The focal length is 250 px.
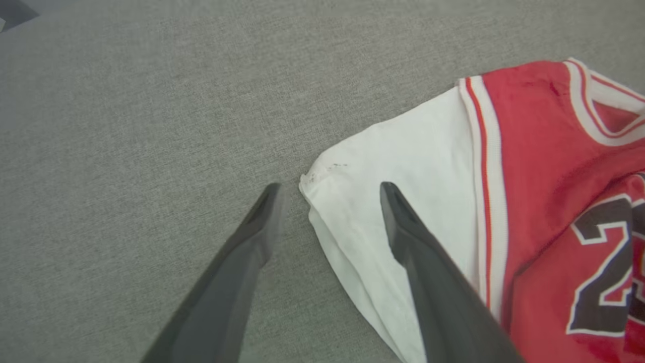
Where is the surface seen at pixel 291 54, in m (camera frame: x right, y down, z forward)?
(-0.020, -0.080, 0.164)

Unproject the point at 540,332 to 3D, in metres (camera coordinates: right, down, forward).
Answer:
(0.117, 0.085, 0.124)

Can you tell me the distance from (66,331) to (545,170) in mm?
314

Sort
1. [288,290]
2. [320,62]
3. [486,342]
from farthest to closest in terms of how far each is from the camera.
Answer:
1. [320,62]
2. [288,290]
3. [486,342]

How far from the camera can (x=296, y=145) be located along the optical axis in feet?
0.506

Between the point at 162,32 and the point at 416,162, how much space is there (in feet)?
0.638

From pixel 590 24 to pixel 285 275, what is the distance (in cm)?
29.5

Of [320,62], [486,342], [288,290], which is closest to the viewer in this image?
[486,342]

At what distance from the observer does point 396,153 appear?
0.149 m

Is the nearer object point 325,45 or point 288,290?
point 288,290

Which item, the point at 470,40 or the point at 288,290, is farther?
the point at 470,40

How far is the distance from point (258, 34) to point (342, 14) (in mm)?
60

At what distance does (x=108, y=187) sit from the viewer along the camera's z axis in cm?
14.9

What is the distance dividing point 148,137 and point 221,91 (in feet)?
0.179

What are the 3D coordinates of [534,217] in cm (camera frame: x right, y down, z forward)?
(13.2, 2.7, 14.8)

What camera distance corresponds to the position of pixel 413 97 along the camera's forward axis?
16.1 cm

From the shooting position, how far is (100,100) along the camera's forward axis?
0.158m

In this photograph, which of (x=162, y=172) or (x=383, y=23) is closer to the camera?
(x=162, y=172)

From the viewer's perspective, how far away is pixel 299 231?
14.7 centimetres

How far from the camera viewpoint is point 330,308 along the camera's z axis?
5.64 inches

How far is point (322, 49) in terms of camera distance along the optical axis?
0.543 feet

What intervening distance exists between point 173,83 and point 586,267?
0.270 metres

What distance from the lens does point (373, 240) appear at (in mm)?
147
